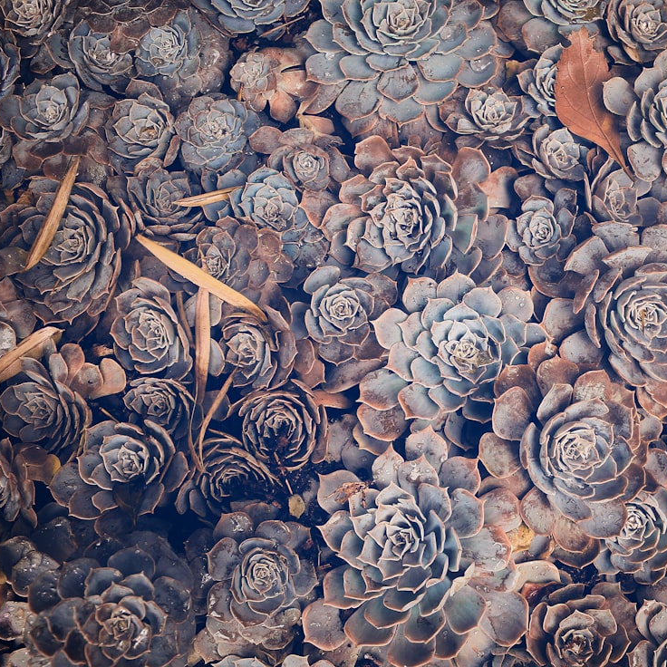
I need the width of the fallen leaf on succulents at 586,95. The fallen leaf on succulents at 586,95 is approximately 0.034 m in width.
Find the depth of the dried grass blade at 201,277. The dried grass blade at 201,277 is at a depth of 0.478 m.
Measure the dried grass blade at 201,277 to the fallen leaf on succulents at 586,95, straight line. The segment joining the dried grass blade at 201,277 and the fallen leaf on succulents at 586,95 has a length of 0.244 m.
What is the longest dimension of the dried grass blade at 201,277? The estimate for the length of the dried grass blade at 201,277 is 0.087 m.
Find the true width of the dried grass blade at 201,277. The real-world width of the dried grass blade at 201,277 is close to 0.009 m.
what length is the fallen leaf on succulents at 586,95 In real life, the fallen leaf on succulents at 586,95 is about 0.088 m long.
